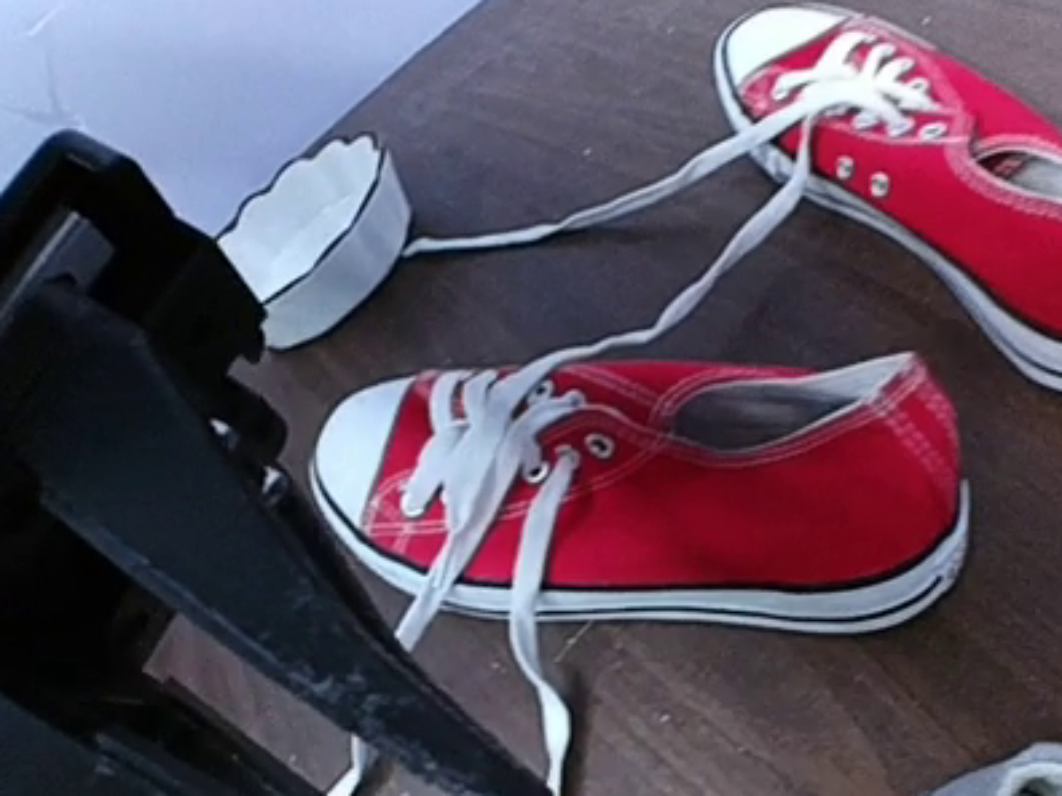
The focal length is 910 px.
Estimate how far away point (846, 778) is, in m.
0.236
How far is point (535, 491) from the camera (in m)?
0.290
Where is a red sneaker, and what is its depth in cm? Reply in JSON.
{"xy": [631, 489], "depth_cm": 27.3}
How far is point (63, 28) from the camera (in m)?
0.540
